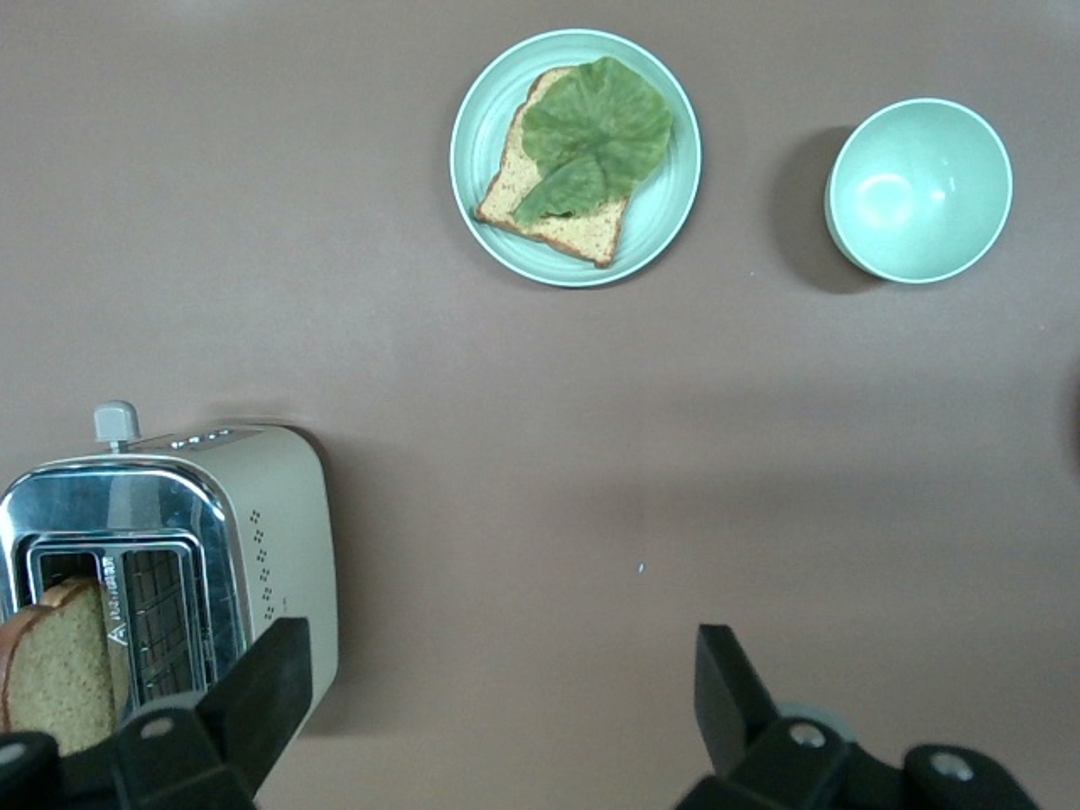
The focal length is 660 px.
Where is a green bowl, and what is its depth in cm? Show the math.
Location: (920, 181)
Edge pixels: (840, 151), (999, 230)
Apparent size = √((999 - 840)² + (230 - 151)²) = 178 px
Physical size ≈ 13.2 cm
Distance from the camera = focal length × physical size / apparent size = 660 × 13.2 / 178 = 48.9 cm
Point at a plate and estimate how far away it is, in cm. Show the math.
Location: (662, 203)
Edge pixels: (451, 157), (701, 157)
Apparent size = 701 - 451 = 250 px
Physical size ≈ 19.8 cm
Distance from the camera = focal length × physical size / apparent size = 660 × 19.8 / 250 = 52.3 cm
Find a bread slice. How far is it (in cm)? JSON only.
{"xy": [586, 237], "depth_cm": 52.0}
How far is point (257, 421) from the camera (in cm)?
56.6
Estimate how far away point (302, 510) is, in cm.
50.4
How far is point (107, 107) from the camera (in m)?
0.54
